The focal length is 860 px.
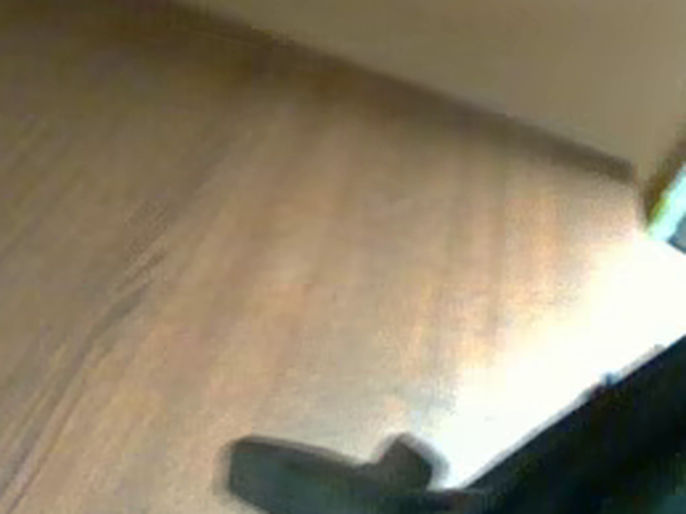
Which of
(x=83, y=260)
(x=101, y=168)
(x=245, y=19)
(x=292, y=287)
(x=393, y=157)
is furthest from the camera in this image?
(x=245, y=19)

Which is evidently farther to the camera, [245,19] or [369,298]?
[245,19]

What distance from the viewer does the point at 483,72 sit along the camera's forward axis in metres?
0.876

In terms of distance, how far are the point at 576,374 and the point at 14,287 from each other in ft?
1.292

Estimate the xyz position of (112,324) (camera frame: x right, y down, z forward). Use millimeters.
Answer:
(-145, 42, 540)

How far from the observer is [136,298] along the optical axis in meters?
0.563

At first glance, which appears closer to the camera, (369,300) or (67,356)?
(67,356)

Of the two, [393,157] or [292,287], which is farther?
[393,157]

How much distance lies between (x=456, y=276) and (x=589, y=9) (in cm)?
32.3

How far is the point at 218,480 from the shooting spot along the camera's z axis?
0.477 metres

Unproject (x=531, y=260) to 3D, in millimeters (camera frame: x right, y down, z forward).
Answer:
(157, 3, 720)

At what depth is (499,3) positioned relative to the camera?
831 mm

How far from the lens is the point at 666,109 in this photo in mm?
861

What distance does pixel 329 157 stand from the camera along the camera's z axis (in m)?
0.751

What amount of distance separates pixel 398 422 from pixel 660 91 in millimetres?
493

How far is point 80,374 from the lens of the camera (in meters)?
0.505

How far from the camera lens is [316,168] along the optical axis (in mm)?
730

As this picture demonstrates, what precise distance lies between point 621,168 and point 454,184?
22.2 centimetres

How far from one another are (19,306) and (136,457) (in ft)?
0.425

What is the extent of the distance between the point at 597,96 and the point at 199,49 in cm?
39.7

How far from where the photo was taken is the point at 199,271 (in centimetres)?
59.9

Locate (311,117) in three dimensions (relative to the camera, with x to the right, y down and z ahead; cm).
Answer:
(-2.9, -12.7, 78.7)

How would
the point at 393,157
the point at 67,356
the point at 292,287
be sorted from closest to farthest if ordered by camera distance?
the point at 67,356, the point at 292,287, the point at 393,157
